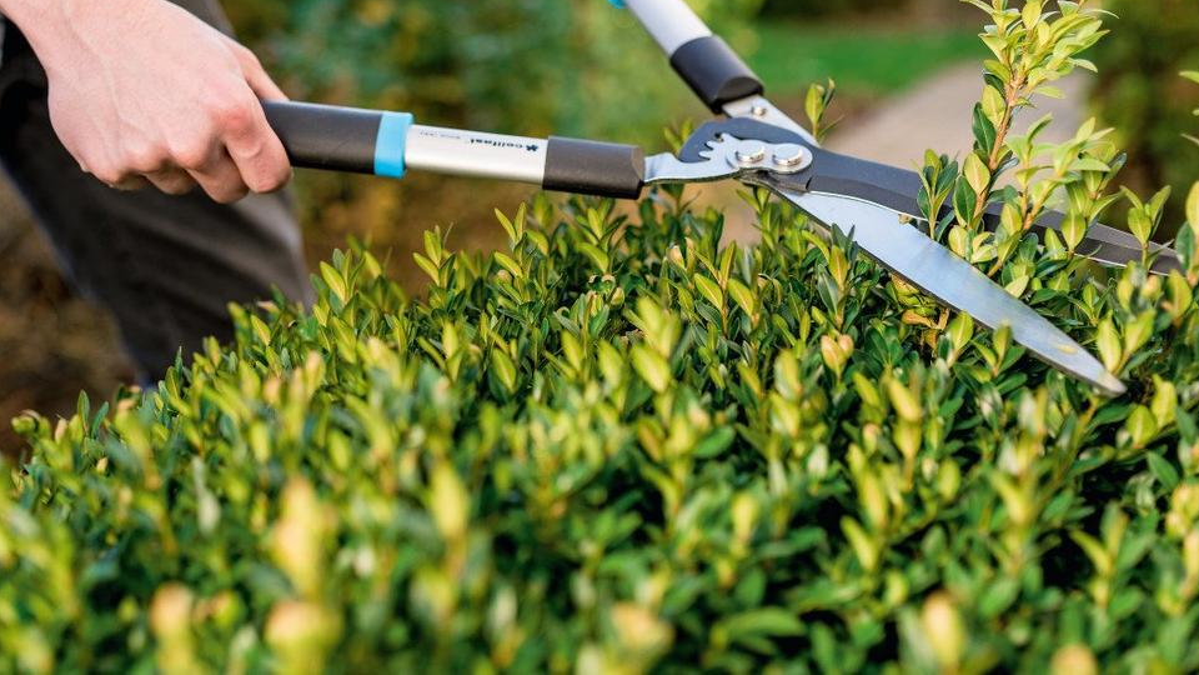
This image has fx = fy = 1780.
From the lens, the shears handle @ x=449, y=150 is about 90.2 centimetres away.
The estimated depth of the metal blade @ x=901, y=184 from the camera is 86.6 centimetres.
